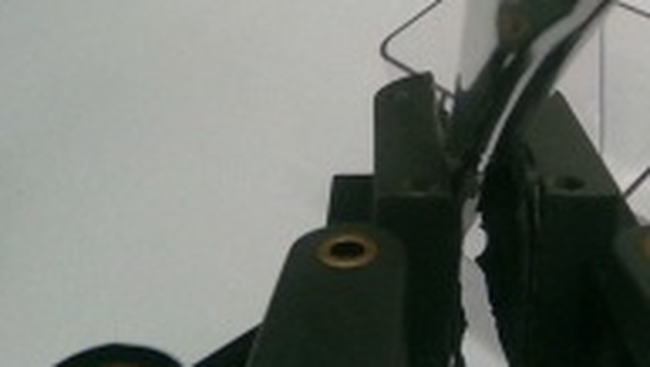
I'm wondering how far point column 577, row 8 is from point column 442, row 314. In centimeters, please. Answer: 3.6 cm.
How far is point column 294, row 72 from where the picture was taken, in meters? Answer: 0.391 m.
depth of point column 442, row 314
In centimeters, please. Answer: 8.2 cm.
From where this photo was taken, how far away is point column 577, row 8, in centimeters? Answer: 6.8 cm.
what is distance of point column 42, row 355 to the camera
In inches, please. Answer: 12.6 in.
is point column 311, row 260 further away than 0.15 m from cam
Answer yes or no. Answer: No.
